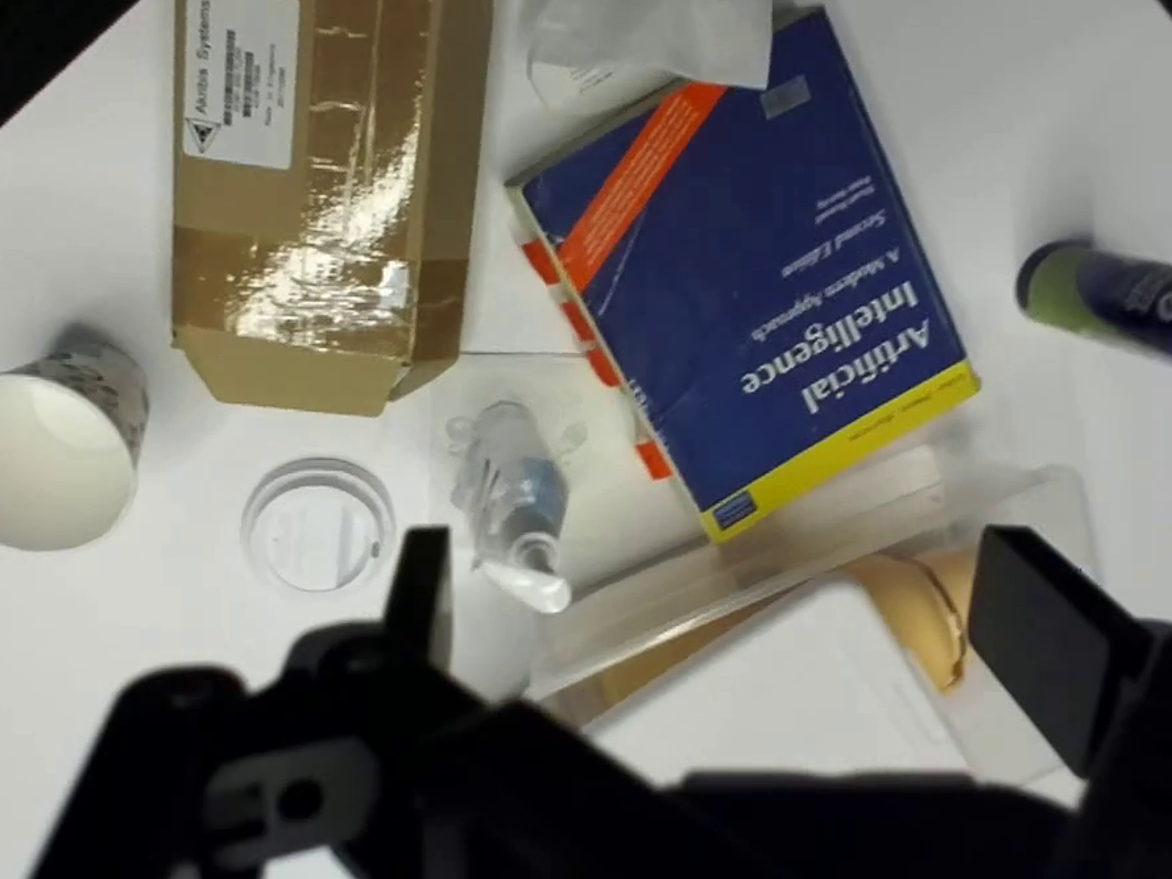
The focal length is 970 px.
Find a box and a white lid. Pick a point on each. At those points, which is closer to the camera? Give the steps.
Box: pixel (328, 85), depth ≈ 45.4 cm
White lid: pixel (317, 513), depth ≈ 56.6 cm
Depths: 45.4 < 56.6
Closer: box
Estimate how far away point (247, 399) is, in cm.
51.4
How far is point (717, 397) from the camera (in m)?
0.548
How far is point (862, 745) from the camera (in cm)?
53.1
